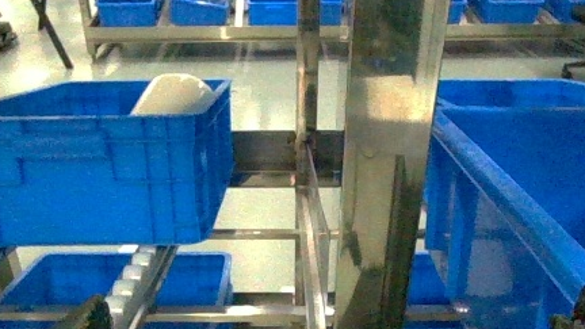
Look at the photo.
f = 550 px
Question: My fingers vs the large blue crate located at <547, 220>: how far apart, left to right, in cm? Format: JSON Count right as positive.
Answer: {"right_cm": 13.8}

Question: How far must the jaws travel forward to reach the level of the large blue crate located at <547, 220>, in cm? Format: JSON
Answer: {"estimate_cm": 19.0}

